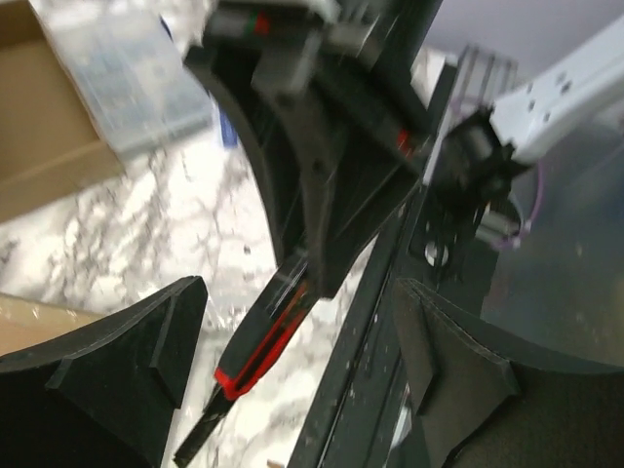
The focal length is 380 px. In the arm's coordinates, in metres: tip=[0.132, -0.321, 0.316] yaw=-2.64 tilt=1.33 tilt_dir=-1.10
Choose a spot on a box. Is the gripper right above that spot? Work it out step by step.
Box: at (29, 322)
Going straight down, the gripper lands at: (289, 319)
Offset right in the image ≈ -0.227 m
Offset up in the image ≈ 0.034 m
Image right, in the arm's axes = (cos(yaw), sin(yaw)) = (cos(-2.64), sin(-2.64)) = (-0.877, -0.481)
Image up, in the arm's axes = (-sin(yaw), cos(yaw)) = (0.481, -0.877)
Move = offset right × image right + offset up × image up = -0.227 × (-0.877, -0.481) + 0.034 × (0.481, -0.877) = (0.215, 0.079) m
New position = tip + move = (0.132, -0.321) + (0.215, 0.079) = (0.347, -0.242) m
Distance to move = √(0.215² + 0.079²) = 0.229 m
Lined up (within 0.02 m)? 0.229 ≥ 0.02, so no
